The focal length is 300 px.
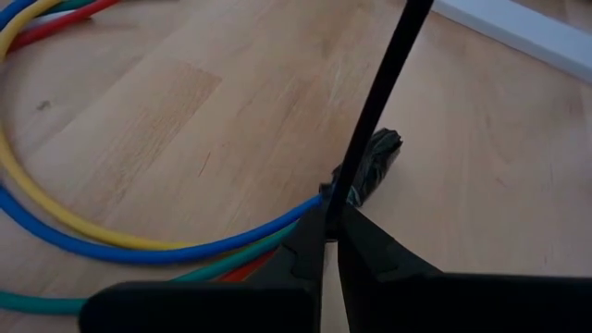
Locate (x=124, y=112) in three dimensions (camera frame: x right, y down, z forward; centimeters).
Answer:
(-8.1, -2.6, 13.9)

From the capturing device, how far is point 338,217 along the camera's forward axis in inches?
3.68

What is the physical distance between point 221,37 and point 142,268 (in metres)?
0.133

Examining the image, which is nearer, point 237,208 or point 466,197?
point 237,208

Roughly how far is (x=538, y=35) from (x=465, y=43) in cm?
6.1

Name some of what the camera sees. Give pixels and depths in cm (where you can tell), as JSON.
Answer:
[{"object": "cables", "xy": [110, 250]}, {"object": "small dark plug", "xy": [372, 166], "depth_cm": 13.5}]

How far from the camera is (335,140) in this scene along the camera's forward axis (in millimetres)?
151

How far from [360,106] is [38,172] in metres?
0.150

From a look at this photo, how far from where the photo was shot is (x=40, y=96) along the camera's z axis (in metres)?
0.135

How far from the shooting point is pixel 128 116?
13.8 cm

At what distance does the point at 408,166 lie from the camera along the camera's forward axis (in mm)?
150

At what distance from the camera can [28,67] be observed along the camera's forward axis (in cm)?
14.2

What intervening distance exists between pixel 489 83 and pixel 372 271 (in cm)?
19.1

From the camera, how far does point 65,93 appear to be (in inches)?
5.44

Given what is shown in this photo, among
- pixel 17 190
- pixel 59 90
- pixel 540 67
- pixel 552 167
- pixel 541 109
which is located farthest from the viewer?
pixel 540 67

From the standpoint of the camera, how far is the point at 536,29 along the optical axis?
0.227 metres

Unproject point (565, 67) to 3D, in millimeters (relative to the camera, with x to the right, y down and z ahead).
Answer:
(198, -75, 219)

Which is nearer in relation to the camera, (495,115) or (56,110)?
(56,110)
